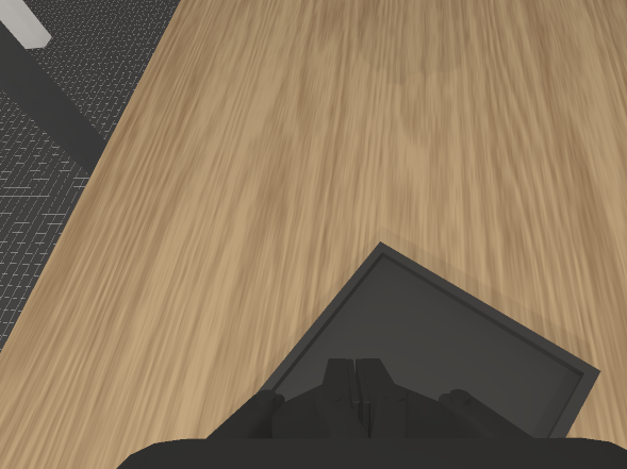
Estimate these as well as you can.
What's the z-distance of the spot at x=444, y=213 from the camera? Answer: about 35.2 centimetres
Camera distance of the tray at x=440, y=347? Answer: about 29.5 centimetres
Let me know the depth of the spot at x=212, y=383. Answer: about 31.8 centimetres
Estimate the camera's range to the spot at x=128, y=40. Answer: about 237.7 centimetres
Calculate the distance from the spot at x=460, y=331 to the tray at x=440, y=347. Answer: about 1.9 centimetres
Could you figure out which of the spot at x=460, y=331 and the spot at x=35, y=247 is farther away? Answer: the spot at x=35, y=247
